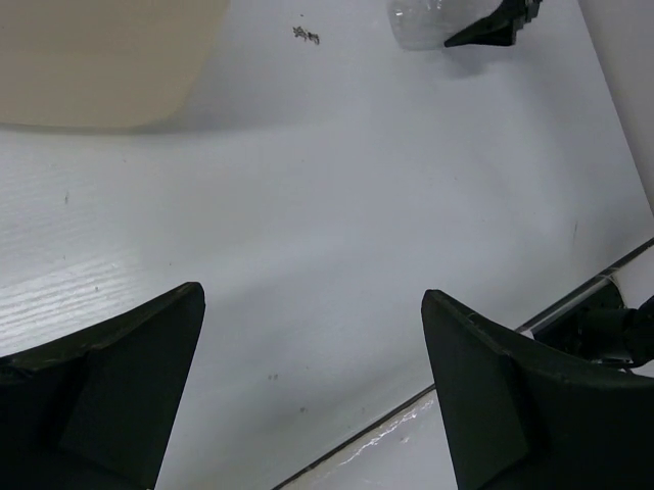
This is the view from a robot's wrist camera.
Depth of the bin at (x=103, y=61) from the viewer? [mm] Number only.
232
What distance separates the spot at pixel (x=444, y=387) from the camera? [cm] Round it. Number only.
12
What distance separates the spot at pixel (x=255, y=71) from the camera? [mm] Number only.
375
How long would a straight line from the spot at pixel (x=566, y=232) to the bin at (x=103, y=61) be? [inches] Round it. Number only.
23
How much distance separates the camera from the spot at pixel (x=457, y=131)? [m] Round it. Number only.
0.49
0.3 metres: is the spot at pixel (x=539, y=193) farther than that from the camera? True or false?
true
